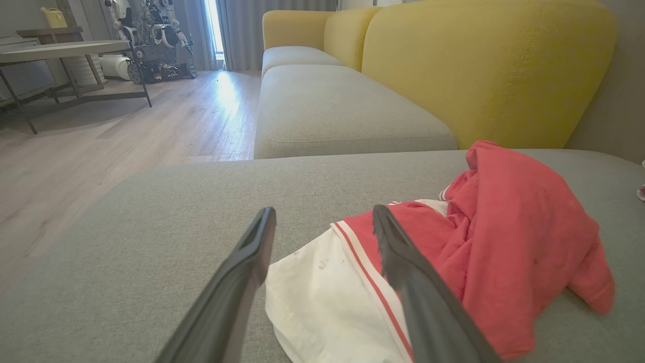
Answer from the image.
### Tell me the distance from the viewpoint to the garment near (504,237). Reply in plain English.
Close to 204 millimetres.

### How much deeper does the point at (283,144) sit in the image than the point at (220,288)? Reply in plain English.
538 millimetres farther.

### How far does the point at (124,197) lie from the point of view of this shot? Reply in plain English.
349 millimetres or so.

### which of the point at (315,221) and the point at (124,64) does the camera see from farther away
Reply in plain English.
The point at (124,64).

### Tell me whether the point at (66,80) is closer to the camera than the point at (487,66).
No

